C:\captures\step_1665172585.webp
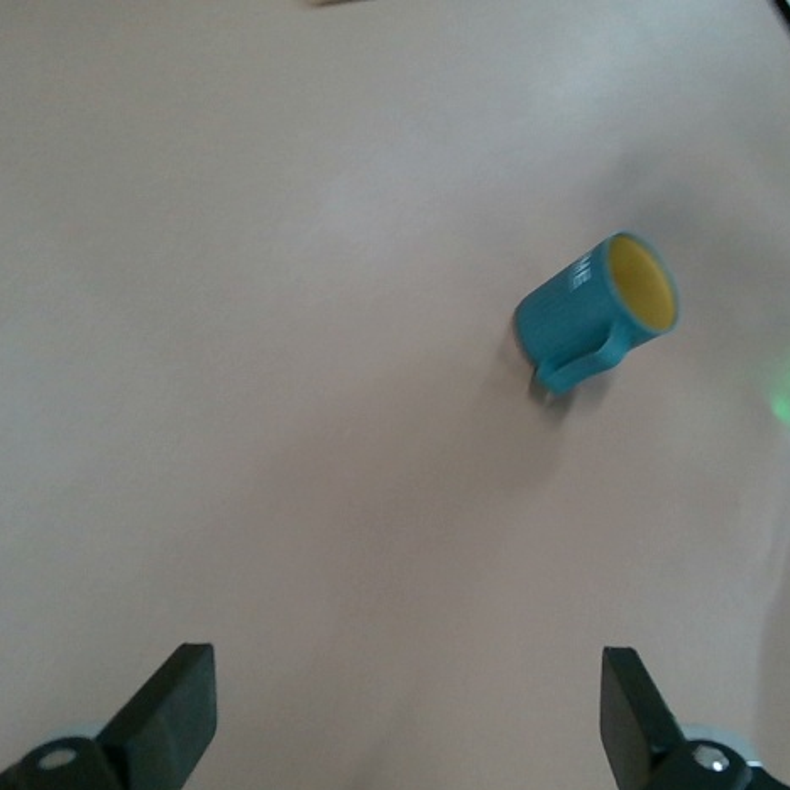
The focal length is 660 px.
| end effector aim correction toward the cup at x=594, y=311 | Right by 0.108 metres, up by 0.106 metres. |
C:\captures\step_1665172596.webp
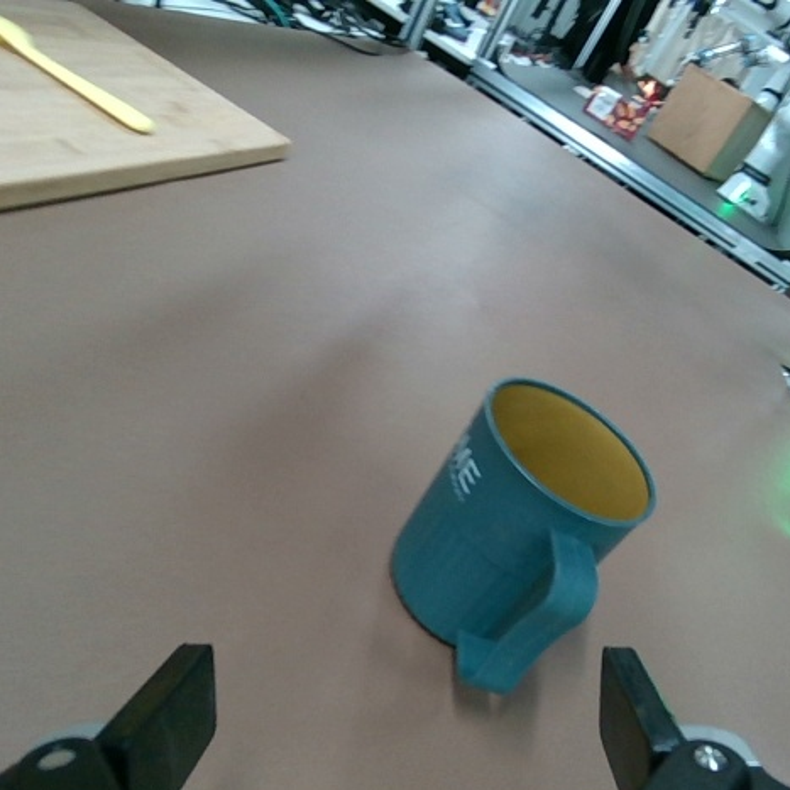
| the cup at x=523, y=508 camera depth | 0.235 metres. |
